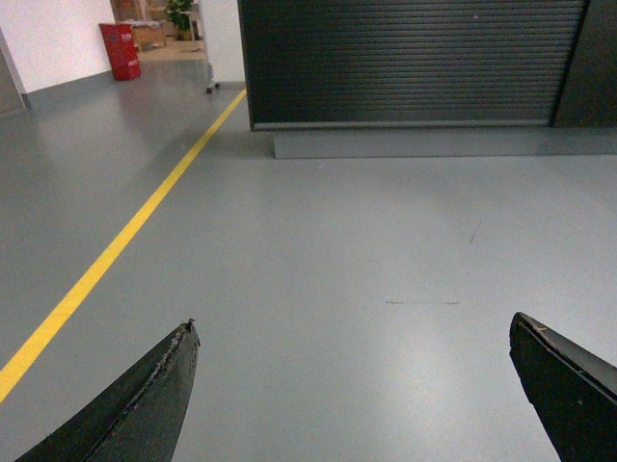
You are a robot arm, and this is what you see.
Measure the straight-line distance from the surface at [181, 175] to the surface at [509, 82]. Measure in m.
roughly 1.48 metres
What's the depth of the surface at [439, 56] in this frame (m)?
roughly 1.57 metres
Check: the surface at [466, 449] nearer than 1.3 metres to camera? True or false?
true
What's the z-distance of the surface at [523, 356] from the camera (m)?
roughly 0.09 metres
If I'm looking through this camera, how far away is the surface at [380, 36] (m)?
roughly 1.53 metres
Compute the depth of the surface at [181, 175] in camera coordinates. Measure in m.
roughly 1.75 metres
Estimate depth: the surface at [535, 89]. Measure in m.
roughly 1.64 metres
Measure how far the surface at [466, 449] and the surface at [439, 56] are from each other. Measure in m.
roughly 1.45 metres
